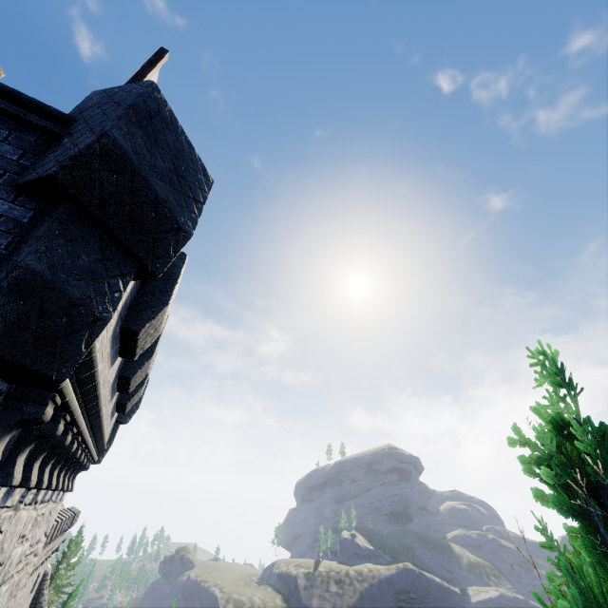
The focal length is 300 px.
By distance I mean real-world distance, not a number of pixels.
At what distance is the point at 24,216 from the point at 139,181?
1.01 meters

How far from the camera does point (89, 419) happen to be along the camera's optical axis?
553cm

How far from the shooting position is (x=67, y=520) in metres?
31.8

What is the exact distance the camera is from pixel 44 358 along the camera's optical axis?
251 centimetres

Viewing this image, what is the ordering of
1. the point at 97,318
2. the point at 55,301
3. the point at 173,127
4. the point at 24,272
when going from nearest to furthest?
the point at 24,272, the point at 55,301, the point at 97,318, the point at 173,127

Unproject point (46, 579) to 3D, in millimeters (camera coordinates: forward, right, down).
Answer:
(36500, -30968, 33135)

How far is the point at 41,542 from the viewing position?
7879 mm

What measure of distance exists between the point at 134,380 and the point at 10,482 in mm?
3768

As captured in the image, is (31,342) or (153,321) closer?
(31,342)

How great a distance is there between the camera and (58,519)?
2594 centimetres

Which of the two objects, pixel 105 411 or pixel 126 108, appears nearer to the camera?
pixel 126 108

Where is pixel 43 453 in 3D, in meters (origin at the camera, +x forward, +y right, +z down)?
(4.44, -3.81, 2.18)

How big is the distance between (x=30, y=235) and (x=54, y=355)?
102 cm

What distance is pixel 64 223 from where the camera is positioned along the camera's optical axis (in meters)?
2.63

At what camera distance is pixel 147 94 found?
130 inches

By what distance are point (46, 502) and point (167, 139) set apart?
7967mm

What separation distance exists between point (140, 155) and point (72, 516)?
4721cm

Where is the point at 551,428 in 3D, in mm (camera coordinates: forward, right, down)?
(2318, 1887, 953)

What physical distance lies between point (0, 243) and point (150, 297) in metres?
2.69

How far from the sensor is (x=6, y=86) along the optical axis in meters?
3.13

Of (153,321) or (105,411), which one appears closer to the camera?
(153,321)

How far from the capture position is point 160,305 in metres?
5.10

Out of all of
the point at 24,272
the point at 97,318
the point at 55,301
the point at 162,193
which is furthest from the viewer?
the point at 162,193
